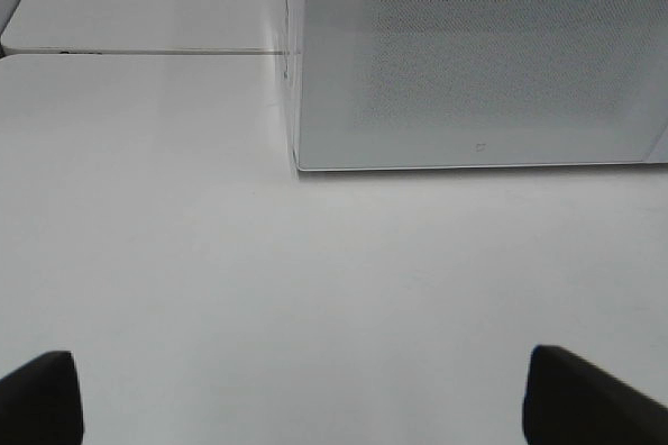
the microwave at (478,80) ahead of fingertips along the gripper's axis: 0.377 m.
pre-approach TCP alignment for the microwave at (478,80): Right 0.148 m / up 0.036 m.
